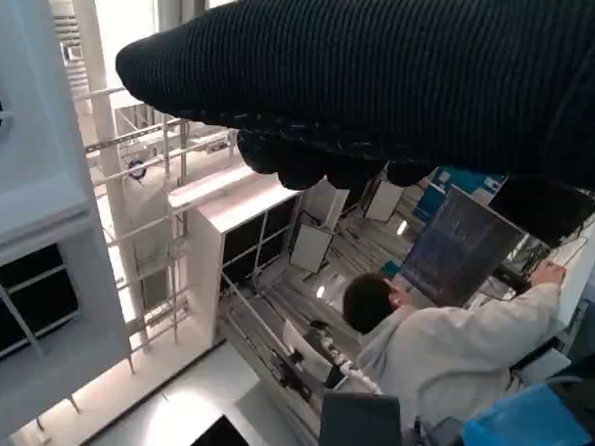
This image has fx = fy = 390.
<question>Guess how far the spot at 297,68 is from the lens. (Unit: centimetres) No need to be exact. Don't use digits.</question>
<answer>Six centimetres</answer>
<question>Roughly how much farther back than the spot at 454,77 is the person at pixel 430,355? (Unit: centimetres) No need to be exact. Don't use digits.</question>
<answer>Eighty-nine centimetres</answer>
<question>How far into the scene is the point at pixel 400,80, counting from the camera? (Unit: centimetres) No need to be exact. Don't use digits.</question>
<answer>Six centimetres</answer>
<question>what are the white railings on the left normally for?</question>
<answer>Railings like that normally keep people from falling off an edge.</answer>
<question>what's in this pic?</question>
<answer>A tilted view of an indoor workspace with a person in a light top near a dark screen, white railings on the left, and a large dark ribbed shape across the top.</answer>
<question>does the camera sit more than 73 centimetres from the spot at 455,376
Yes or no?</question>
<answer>Yes</answer>
